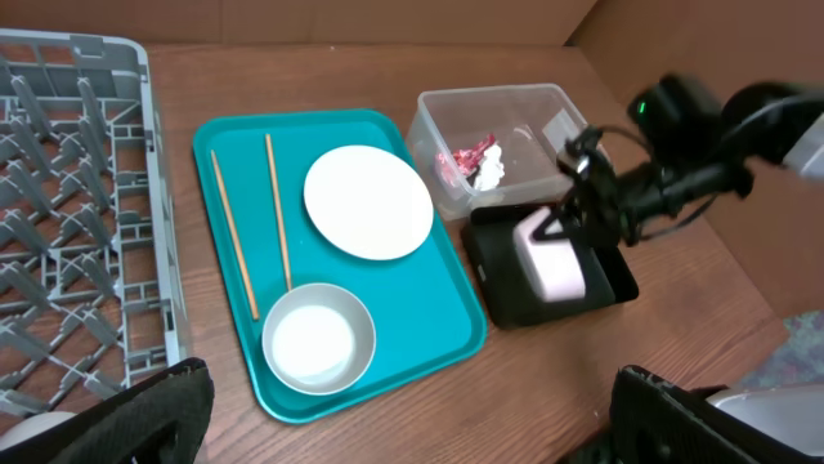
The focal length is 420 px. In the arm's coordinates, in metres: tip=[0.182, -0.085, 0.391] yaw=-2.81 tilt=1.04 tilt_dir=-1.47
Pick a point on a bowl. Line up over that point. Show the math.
Bowl: pixel (318, 326)
Spot straight below the gripper: (264, 457)
Gap right in the image ≈ 0.035 m
Gap up in the image ≈ 0.136 m
Image right, in the arm's axes = (cos(yaw), sin(yaw)) = (cos(-2.81), sin(-2.81)) = (-0.946, -0.326)
Image up, in the arm's axes = (-sin(yaw), cos(yaw)) = (0.326, -0.946)
Move = gap right · image right + gap up · image up = 0.035 · (-0.946, -0.326) + 0.136 · (0.326, -0.946) = (0.011, -0.140) m
New position = tip + move = (0.182, -0.085) + (0.011, -0.140) = (0.193, -0.225) m
Length of the move = √(0.011² + (-0.140)²) = 0.140 m
Already lined up (within 0.02 m)? 0.140 ≥ 0.02, so no
